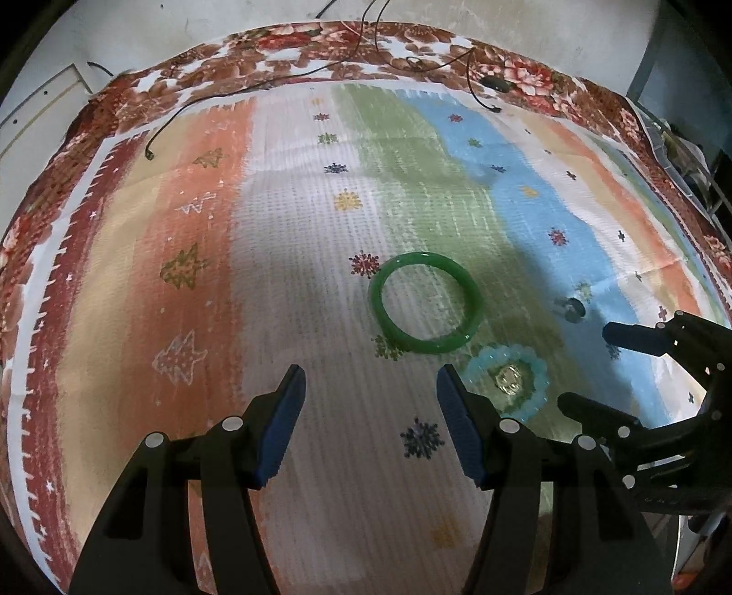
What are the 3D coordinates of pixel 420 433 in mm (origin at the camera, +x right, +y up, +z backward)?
(27, -69, -136)

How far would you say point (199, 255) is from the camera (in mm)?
176

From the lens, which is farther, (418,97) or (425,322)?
(418,97)

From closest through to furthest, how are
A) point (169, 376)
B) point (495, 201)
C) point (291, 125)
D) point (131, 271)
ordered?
point (169, 376), point (131, 271), point (495, 201), point (291, 125)

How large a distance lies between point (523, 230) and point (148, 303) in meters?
0.311

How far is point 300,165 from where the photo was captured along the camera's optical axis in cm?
23.6

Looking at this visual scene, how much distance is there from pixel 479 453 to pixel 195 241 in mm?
220

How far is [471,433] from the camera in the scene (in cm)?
7.5

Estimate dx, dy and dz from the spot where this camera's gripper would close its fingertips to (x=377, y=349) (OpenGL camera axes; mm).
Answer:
(5, 8, -28)

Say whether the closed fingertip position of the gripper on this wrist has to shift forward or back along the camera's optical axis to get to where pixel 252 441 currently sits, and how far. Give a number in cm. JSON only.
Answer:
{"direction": "back", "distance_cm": 6.2}

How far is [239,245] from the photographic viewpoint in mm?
183

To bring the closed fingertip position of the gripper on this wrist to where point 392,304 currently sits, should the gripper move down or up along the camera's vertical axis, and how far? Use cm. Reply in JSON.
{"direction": "up", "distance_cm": 3.4}

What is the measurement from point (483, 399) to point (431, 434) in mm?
60

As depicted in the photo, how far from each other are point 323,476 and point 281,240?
6.02 inches

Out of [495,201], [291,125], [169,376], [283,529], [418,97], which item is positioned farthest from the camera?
[418,97]

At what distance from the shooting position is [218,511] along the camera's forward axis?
4.2 cm

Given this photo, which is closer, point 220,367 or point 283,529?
point 283,529

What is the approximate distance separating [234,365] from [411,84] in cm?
50.5

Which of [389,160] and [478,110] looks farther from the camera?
[478,110]

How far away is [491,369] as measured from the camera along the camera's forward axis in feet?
0.518

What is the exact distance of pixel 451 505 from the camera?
115 millimetres

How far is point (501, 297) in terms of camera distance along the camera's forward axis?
18.6 cm

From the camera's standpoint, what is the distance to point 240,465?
6.1cm

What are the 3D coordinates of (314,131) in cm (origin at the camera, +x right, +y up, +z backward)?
(-6.2, 19.1, -26.8)

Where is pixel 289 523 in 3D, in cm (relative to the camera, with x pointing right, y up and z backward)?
(-4.0, -11.0, -10.4)

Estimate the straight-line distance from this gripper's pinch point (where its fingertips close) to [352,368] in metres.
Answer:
0.023

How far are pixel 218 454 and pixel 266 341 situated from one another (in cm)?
9.7
